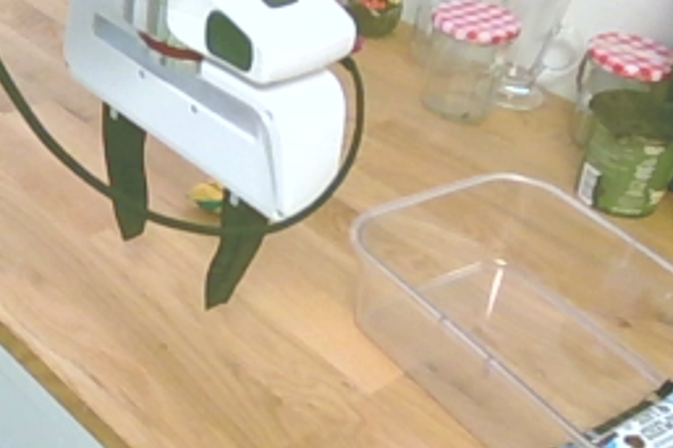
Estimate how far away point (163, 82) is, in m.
0.566
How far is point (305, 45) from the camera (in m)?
0.491
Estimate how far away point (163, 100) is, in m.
0.572
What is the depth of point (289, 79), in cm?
49.8
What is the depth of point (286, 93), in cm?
50.0
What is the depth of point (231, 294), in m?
0.630
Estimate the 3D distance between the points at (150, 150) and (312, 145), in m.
0.158
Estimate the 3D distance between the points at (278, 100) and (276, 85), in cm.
0.9
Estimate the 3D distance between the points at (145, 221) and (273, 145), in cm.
18.4
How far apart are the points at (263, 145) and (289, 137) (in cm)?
2.5
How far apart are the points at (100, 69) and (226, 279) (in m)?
0.145
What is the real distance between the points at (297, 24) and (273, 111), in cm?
4.3
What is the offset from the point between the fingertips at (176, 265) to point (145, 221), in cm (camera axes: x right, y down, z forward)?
-2.2, -3.0, 1.9
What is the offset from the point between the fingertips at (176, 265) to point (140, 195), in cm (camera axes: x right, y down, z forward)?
-2.4, -4.6, 0.1
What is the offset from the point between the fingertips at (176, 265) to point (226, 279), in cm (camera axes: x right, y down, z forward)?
3.4, 0.9, -4.6
